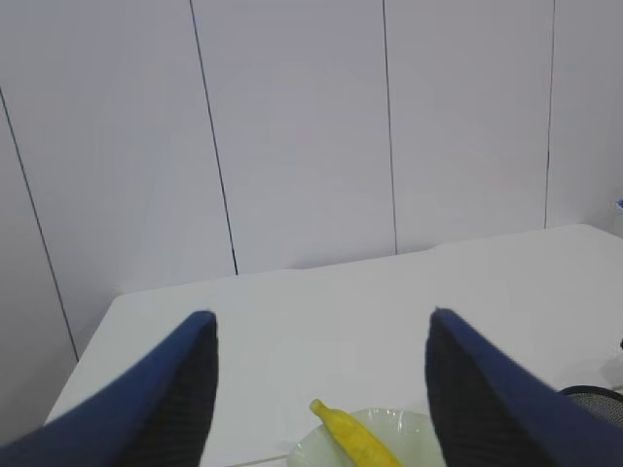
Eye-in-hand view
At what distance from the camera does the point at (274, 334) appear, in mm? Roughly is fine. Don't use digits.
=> Eight hundred sixty-six millimetres.
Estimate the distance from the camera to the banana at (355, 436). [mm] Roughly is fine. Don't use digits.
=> Five hundred thirty-six millimetres.
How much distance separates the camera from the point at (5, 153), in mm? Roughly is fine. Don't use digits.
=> Nine hundred eighty-seven millimetres.
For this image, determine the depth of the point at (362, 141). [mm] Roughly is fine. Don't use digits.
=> One thousand eighty-one millimetres.
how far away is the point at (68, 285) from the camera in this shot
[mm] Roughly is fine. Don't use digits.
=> One thousand ninety millimetres.
